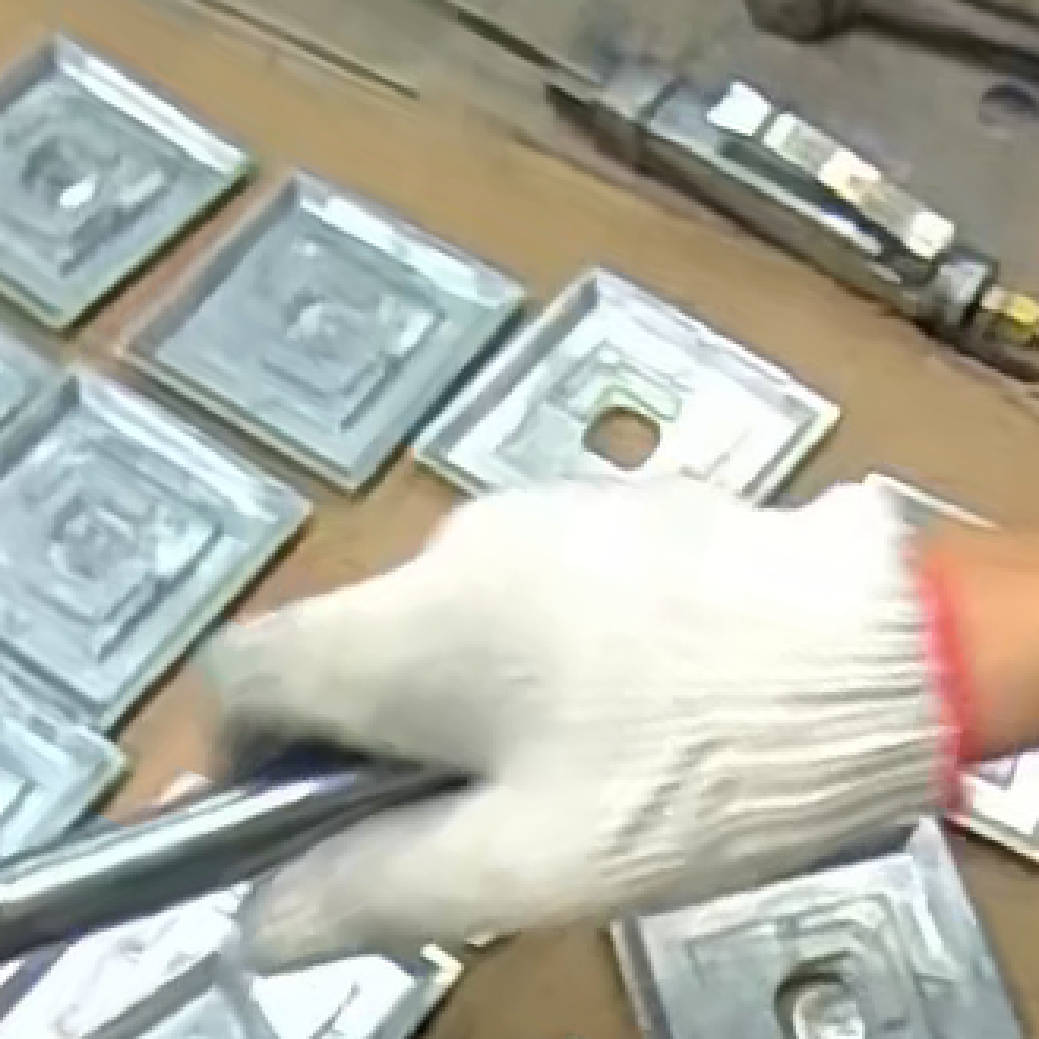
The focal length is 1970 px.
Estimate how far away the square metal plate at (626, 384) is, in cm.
58.1
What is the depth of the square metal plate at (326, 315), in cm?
60.0
